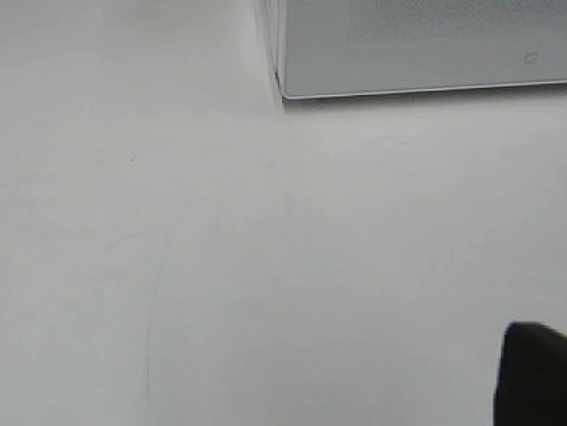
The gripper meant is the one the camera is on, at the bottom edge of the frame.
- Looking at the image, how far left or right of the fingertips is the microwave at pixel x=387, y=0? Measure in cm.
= right 11.6
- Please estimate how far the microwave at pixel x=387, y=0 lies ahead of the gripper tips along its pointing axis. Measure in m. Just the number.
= 0.382
